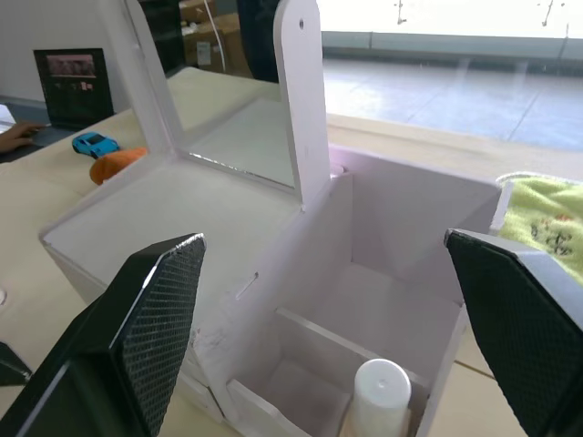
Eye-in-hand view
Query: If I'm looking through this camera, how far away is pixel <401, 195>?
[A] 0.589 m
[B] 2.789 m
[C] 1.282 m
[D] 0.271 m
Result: D
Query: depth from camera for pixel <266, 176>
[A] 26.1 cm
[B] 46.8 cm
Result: A
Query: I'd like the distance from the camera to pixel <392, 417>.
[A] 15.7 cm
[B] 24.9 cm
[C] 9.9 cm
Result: A
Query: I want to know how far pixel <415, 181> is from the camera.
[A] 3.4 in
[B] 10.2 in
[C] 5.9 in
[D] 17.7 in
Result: B
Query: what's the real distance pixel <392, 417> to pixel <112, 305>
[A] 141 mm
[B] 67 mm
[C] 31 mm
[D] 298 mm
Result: A
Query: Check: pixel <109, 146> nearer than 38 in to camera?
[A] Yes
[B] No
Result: A
